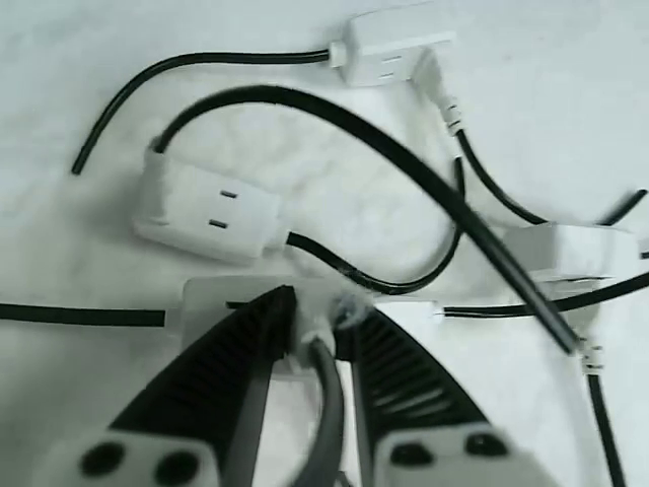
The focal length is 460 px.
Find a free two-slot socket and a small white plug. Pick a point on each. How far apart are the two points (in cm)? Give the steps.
Free two-slot socket: pixel (219, 211), depth ≈ 16.7 cm
Small white plug: pixel (328, 315), depth ≈ 12.4 cm
Difference across the image ≈ 5.1 cm
Depth difference = 16.7 - 12.4 = 4.3 cm
Straight-line distance = √(difference across the image² + depth difference²) = √(5.1² + 4.3²) = 6.7 cm
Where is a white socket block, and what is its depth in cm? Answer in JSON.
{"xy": [209, 302], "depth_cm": 14.5}
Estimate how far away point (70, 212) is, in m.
0.174
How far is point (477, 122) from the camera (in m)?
0.224
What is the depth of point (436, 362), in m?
0.103
